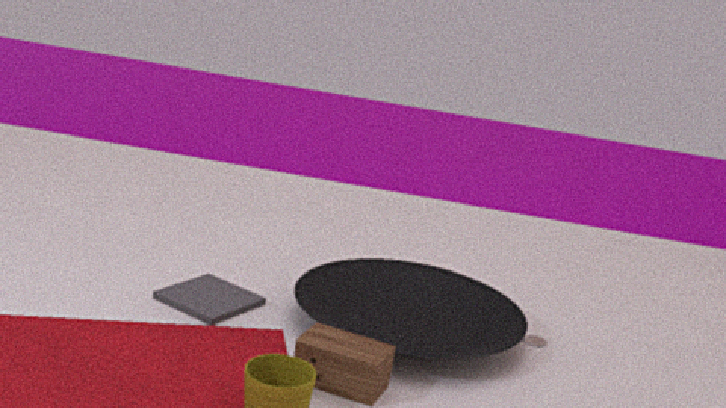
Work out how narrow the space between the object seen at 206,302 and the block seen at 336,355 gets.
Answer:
4.4 inches
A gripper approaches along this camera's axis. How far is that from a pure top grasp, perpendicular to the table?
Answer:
73°
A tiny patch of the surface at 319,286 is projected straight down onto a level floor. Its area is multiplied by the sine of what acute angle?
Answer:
62°
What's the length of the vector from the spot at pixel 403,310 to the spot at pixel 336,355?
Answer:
8.6 inches
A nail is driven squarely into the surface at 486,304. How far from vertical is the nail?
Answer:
28°
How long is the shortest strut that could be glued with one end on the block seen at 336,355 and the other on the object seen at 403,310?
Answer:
0.5 inches
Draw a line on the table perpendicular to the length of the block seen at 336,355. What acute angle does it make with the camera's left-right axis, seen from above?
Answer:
71°
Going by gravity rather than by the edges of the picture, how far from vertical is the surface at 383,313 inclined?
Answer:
90°
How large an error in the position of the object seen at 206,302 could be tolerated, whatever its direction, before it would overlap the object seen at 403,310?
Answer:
1.4 inches
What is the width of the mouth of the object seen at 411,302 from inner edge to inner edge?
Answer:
9.5 inches
